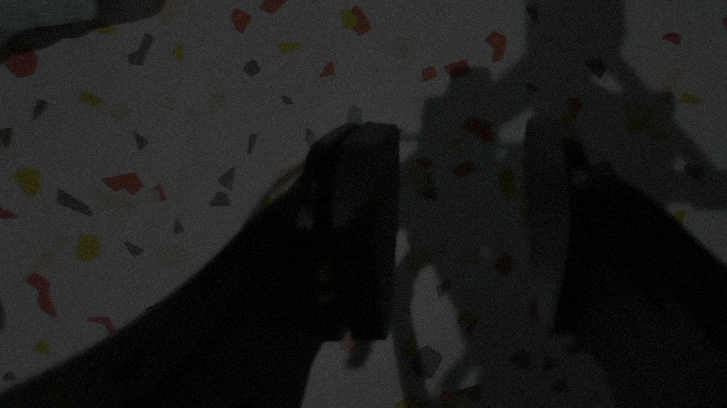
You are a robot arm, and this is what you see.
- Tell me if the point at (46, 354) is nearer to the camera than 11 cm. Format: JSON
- {"estimate": false}
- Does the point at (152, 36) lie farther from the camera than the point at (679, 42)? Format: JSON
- {"estimate": true}
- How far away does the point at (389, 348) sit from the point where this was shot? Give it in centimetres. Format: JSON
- {"estimate_cm": 23.6}
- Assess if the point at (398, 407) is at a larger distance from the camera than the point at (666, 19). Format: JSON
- {"estimate": true}
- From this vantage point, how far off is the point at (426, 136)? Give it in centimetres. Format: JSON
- {"estimate_cm": 22.2}
